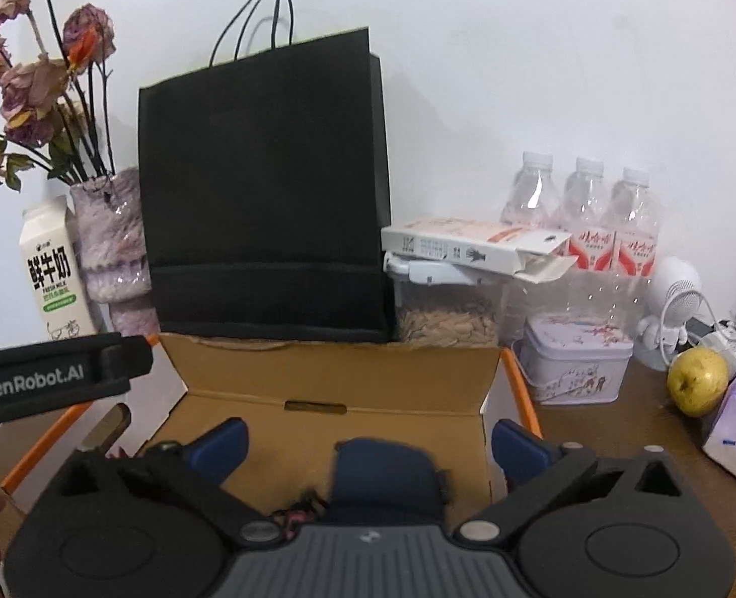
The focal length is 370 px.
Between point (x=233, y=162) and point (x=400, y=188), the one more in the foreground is point (x=233, y=162).
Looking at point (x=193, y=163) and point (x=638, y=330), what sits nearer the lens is point (x=193, y=163).
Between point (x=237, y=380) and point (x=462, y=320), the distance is 22.1 cm.
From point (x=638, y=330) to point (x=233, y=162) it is 48.3 cm.
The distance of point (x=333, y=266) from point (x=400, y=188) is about 14.2 cm.
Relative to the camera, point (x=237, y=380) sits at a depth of 33.7 cm.
